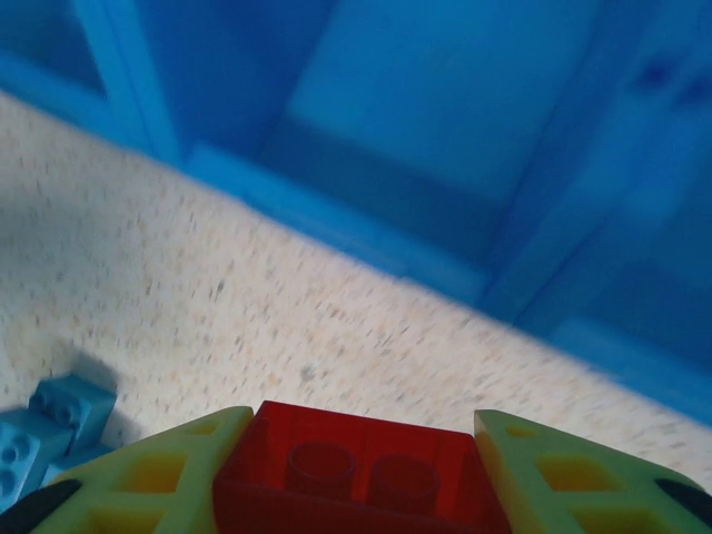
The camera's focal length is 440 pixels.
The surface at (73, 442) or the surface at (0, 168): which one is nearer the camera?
the surface at (73, 442)
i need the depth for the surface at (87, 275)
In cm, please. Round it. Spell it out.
twenty-four centimetres
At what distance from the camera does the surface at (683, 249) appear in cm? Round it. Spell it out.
twenty centimetres
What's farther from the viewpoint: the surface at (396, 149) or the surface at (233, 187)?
the surface at (396, 149)
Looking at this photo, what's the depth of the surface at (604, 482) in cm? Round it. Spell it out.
seven centimetres
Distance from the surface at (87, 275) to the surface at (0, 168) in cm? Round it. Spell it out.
nine centimetres
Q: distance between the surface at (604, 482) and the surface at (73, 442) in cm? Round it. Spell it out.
twenty-three centimetres
